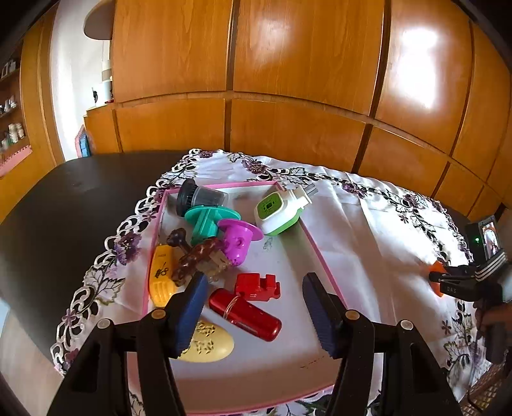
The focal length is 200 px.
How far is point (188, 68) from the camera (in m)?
0.370
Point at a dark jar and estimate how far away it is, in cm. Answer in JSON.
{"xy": [198, 198], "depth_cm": 26.0}
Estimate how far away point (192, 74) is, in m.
0.383
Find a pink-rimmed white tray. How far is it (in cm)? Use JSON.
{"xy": [296, 267], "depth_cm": 23.7}
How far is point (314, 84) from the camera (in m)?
0.382
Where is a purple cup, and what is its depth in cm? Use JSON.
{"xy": [238, 240], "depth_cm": 21.9}
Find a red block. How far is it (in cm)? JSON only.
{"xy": [258, 285], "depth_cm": 18.4}
